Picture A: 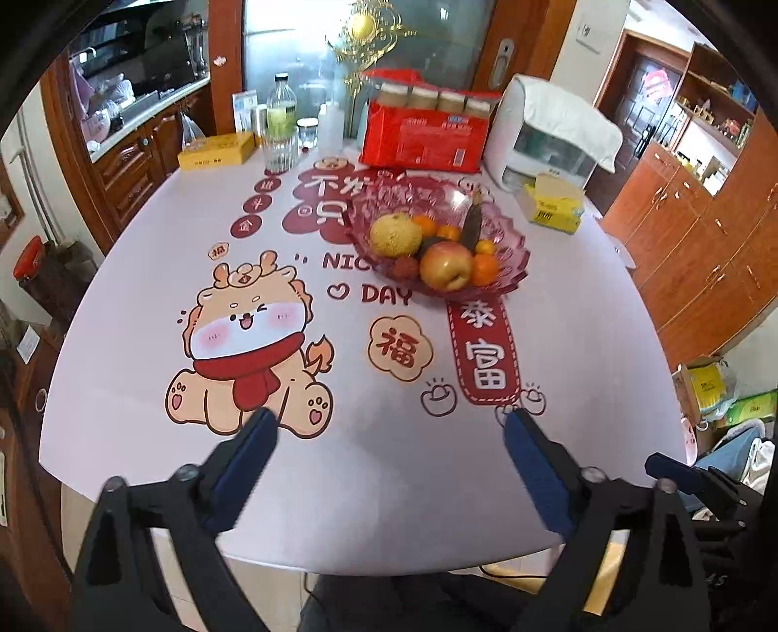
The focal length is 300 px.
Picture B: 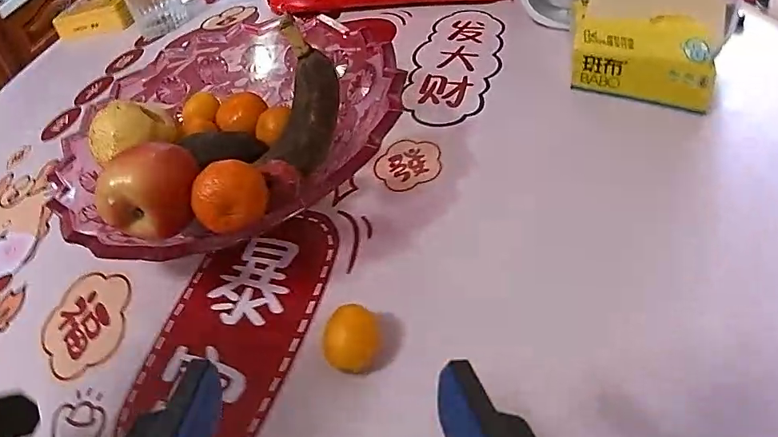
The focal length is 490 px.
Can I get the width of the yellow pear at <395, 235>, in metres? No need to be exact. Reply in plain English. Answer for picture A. Best guess: 0.07 m.
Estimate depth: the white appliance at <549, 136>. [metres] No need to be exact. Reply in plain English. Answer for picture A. About 0.49 m.
